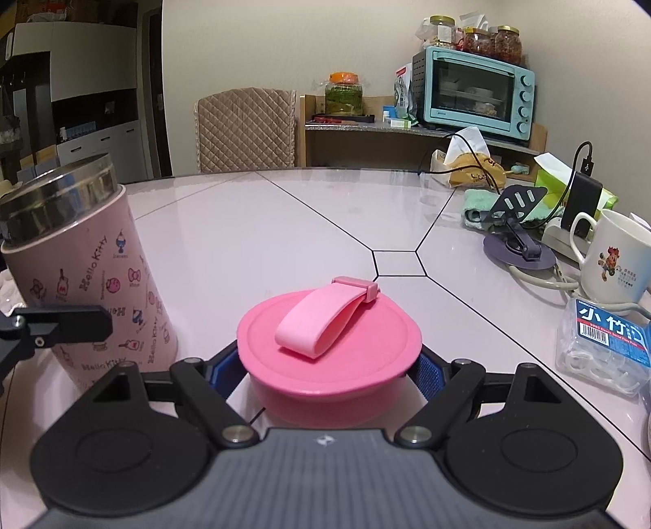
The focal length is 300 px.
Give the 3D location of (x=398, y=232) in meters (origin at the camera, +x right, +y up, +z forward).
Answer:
(0.079, 0.047, 0.326)

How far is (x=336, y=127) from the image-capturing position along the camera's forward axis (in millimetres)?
857

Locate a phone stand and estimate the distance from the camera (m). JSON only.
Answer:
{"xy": [516, 228], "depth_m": 0.278}

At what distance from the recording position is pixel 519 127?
0.840 m

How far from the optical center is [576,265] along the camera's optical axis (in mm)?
258

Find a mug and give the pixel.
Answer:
(615, 256)

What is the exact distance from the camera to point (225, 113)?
3.410 ft

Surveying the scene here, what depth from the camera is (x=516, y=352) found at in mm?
173

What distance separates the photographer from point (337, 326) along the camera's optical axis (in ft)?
0.423

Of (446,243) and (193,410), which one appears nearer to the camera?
(193,410)

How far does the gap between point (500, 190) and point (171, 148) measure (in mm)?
1407

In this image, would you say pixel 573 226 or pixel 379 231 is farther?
pixel 379 231

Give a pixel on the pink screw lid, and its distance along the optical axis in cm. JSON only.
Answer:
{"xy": [330, 326], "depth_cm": 12.5}

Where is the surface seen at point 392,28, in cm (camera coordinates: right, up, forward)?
(26.8, 100.3, 90.7)

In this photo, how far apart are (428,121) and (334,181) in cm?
64.7

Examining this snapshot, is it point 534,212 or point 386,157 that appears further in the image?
point 386,157

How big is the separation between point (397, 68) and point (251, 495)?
52.44 inches

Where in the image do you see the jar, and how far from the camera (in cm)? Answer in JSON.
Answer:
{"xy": [80, 259], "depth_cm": 10.0}

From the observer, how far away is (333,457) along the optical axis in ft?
0.156

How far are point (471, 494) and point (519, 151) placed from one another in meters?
1.212

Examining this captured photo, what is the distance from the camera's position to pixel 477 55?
0.728 metres
